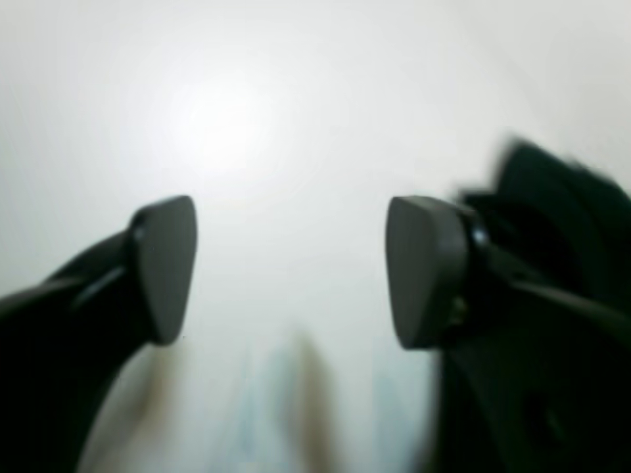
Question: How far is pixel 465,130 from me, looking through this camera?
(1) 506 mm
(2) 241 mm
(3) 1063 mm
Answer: 2

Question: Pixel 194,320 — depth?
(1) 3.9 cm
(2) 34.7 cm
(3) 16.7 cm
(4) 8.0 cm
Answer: 3

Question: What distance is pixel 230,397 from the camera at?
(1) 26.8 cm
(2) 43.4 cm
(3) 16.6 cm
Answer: 3

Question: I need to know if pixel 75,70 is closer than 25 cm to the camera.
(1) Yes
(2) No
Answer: 1

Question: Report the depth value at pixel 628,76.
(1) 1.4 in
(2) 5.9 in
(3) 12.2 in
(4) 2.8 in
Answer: 3

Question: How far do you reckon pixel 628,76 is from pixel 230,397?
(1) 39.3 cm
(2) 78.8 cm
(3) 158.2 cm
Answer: 1

